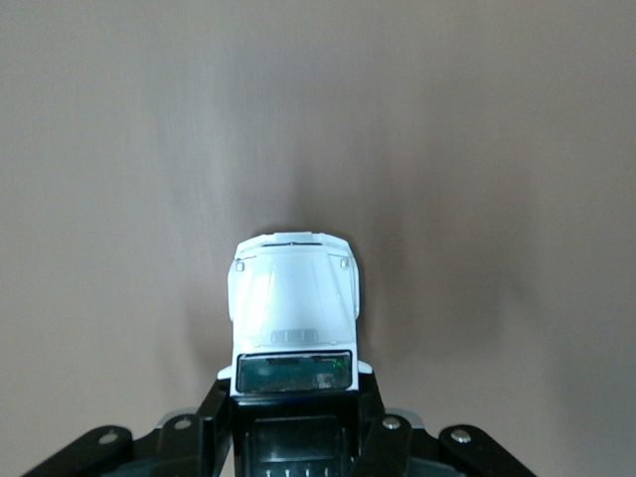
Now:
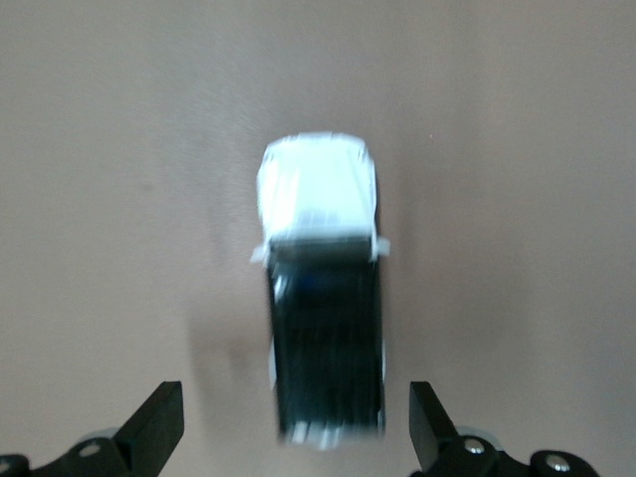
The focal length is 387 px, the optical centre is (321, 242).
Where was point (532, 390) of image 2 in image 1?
out of view
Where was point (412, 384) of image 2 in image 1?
on the gripper
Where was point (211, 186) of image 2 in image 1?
out of view
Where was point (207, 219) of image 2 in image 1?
out of view
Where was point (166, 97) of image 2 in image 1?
out of view
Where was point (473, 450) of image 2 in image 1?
on the gripper
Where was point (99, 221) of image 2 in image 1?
out of view
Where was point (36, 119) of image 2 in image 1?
out of view
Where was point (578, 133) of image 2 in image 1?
out of view
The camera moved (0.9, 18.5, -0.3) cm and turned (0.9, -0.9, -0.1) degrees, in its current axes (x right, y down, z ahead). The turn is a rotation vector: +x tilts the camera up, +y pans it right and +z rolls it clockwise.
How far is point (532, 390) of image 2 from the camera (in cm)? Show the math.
Match in image 1: out of view, so can't triangulate
Estimated depth ~ 19.7 cm
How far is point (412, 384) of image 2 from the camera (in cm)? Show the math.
Match in image 1: it moves with the camera, so can't triangulate
Estimated depth ~ 14.5 cm
